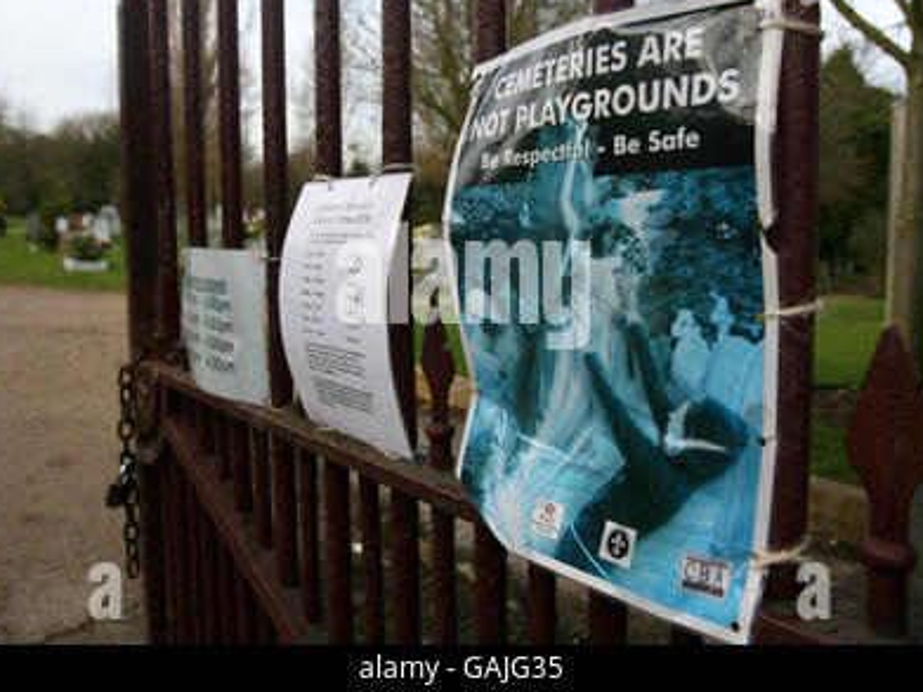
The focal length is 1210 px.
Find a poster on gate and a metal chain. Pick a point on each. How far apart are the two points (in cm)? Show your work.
Poster on gate: pixel (624, 301), depth ~ 114.3 cm
Metal chain: pixel (128, 471), depth ~ 227.7 cm
Gap in the image plane ~ 84.0 cm
Depth gap = 227.7 - 114.3 = 113.4 cm
Distance = sqrt(gap in the image plane**2 + depth gap**2) = sqrt(84.0**2 + 113.4**2) = 141.1 cm
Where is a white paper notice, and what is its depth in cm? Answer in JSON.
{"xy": [345, 305], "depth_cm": 142.4}
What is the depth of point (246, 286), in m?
1.692
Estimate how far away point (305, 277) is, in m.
1.497
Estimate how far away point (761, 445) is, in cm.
107.6
